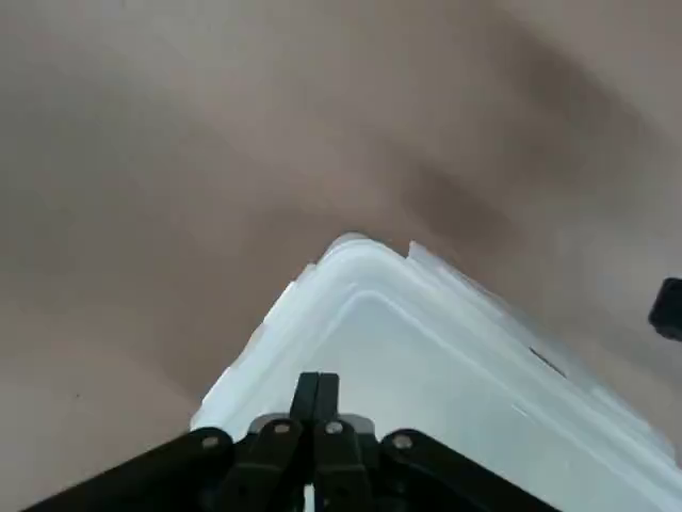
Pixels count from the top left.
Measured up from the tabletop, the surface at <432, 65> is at 0.0 centimetres.
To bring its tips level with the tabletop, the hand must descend 13.9 centimetres.
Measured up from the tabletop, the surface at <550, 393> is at 12.3 centimetres.
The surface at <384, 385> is 13.5 centimetres above the tabletop.
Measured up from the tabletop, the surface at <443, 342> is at 13.5 centimetres.
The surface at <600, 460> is 13.4 centimetres above the tabletop.
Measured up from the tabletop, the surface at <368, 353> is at 13.5 centimetres.
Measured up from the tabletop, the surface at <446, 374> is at 13.5 centimetres.
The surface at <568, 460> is 13.5 centimetres above the tabletop.
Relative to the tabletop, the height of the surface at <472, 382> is 13.5 centimetres.
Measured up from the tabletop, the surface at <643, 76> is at 0.0 centimetres.
